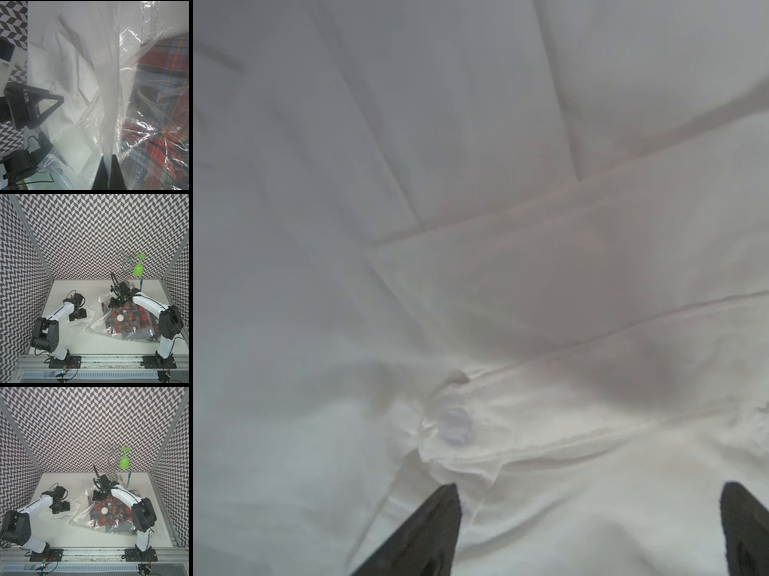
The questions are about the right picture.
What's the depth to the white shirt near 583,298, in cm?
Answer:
10.9 centimetres
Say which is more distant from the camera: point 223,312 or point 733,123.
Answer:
Point 223,312
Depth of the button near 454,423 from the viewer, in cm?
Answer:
13.1 centimetres
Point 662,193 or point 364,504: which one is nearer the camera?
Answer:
Point 662,193
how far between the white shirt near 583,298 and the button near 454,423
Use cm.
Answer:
6.9 centimetres
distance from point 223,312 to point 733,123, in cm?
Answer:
17.3 centimetres
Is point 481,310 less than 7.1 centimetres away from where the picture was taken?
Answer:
No
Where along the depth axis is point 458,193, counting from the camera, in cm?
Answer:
10.5 centimetres
